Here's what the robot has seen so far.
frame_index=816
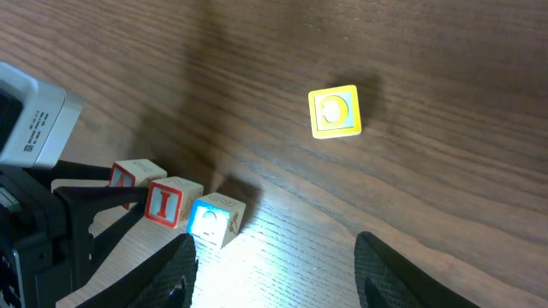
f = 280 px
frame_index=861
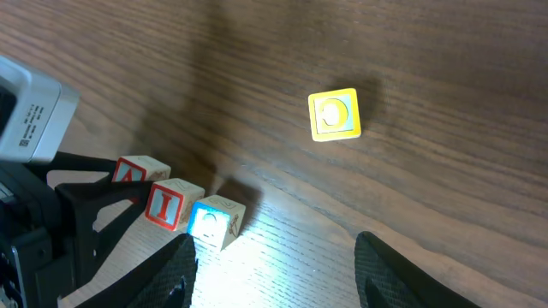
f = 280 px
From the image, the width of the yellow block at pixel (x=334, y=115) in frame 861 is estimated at 2.9 cm.
